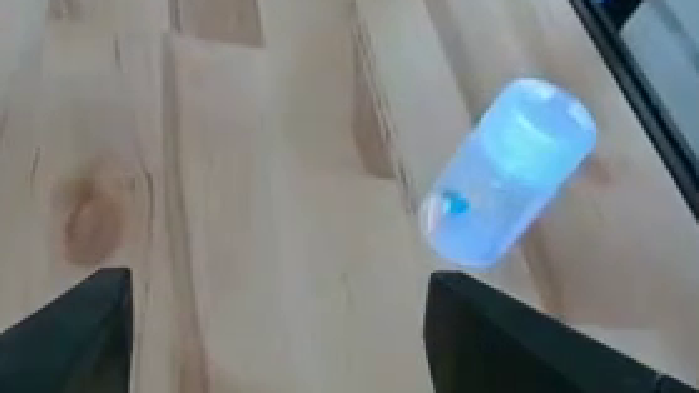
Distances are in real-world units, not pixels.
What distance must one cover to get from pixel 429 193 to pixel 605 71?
16.3 cm

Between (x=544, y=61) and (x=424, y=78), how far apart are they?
0.08m

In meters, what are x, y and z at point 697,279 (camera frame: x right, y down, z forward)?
(0.130, 0.031, 0.332)

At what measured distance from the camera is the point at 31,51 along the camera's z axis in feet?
0.90

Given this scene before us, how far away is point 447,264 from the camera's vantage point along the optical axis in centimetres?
28.5

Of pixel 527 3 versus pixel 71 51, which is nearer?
pixel 71 51

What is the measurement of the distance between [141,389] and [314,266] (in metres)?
0.07

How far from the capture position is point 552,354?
0.08 metres

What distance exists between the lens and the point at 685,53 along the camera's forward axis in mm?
2345

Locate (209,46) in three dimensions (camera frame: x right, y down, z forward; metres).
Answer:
(-0.056, -0.059, 0.315)

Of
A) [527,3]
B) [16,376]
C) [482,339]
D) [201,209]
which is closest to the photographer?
[16,376]

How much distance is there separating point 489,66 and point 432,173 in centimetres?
8.9

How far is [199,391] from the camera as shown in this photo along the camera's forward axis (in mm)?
216

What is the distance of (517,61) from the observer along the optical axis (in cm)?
39.2

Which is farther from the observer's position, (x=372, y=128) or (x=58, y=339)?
(x=372, y=128)

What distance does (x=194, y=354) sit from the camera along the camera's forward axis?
22.3 centimetres

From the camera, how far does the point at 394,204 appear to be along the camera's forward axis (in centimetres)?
29.5

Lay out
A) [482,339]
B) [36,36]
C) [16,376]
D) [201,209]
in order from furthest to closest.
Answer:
1. [36,36]
2. [201,209]
3. [482,339]
4. [16,376]

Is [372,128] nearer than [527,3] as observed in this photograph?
Yes

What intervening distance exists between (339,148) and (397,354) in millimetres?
86

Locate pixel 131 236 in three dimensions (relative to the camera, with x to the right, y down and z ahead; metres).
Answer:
(-0.066, 0.012, 0.241)

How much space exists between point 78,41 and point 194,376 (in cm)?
14.0

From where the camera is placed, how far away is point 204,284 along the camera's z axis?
24.0 centimetres
